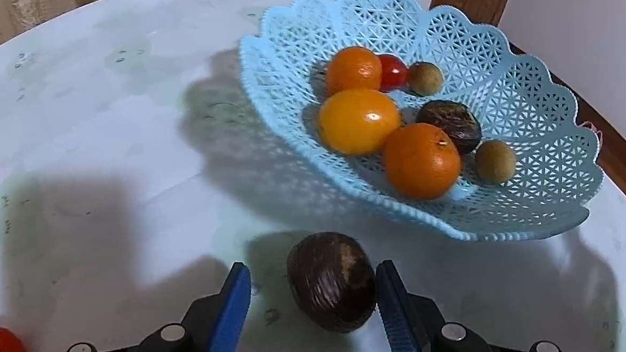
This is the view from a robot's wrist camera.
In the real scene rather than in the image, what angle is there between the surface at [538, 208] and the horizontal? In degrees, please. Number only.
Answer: 49
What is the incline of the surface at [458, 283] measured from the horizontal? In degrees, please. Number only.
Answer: 0
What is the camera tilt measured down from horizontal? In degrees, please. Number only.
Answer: 51
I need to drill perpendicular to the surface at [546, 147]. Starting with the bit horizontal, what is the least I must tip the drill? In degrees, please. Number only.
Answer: 41
